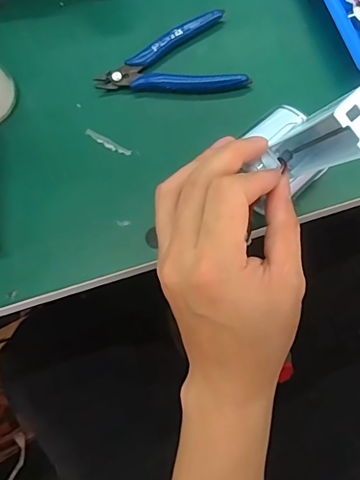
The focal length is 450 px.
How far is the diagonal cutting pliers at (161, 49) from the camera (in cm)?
36.4
